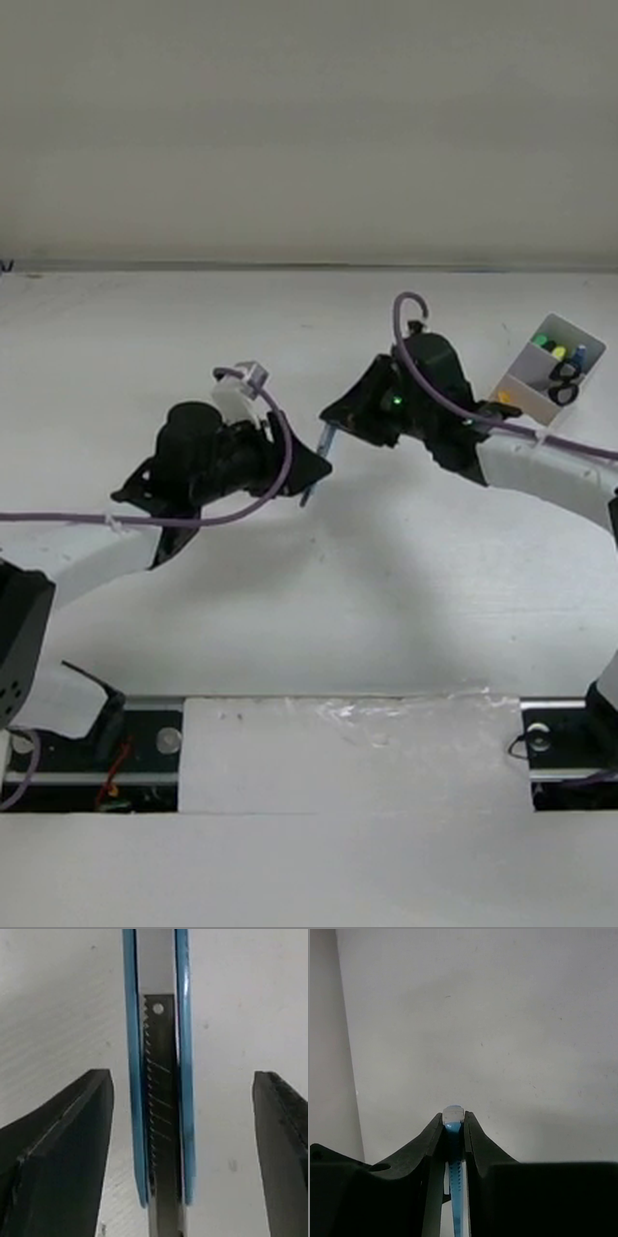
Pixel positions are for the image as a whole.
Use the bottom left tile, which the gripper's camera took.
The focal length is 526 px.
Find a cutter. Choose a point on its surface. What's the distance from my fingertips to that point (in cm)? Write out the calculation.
Where the fingertips would meet: pixel (181, 1081), depth ≈ 14.9 cm
Cutter: pixel (158, 1096), depth ≈ 14.9 cm
Ahead = object depth - fingertip depth = 14.9 - 14.9 = 0.0 cm
Right of the fingertips ≈ -0.6 cm
Down from the fingertips ≈ 0.5 cm
Distance = √(ahead² + right² + down²) = √(0.0² + (-0.6)² + 0.5²) = 0.8 cm
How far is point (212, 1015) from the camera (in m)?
0.318
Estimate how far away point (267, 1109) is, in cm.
12.0
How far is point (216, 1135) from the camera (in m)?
0.305
